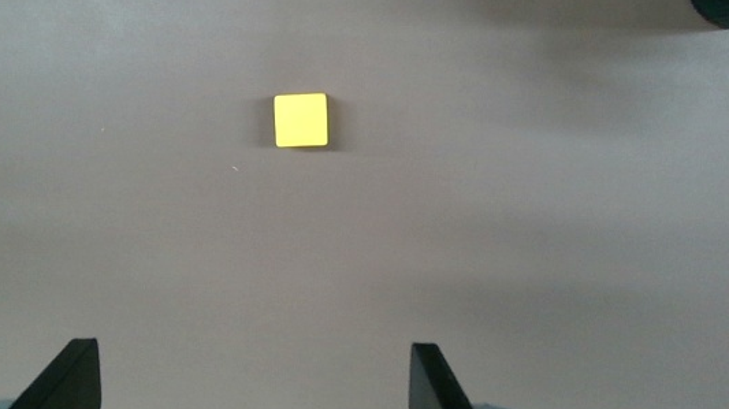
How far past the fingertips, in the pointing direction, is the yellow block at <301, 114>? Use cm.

35.2

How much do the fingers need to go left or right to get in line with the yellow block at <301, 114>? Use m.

0.021 right

